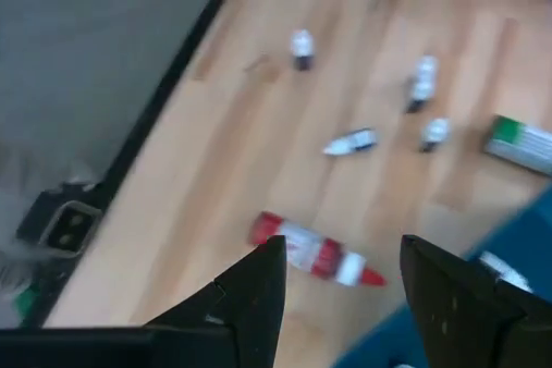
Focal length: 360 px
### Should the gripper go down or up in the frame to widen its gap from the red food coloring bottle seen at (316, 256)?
up

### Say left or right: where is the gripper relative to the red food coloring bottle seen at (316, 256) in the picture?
right

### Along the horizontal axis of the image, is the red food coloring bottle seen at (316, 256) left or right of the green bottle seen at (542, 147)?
left

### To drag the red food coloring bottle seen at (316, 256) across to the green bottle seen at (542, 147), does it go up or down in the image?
up

